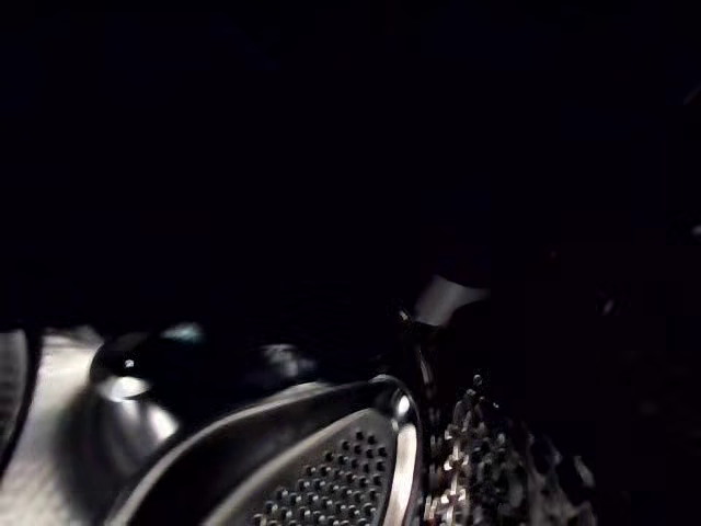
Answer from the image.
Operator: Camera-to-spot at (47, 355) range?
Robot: approx. 84 mm
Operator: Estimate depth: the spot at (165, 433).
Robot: approx. 80 mm
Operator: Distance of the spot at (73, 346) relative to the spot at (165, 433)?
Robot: approx. 34 mm
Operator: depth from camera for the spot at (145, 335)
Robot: approx. 89 mm
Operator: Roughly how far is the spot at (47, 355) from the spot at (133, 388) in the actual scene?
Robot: approx. 22 mm
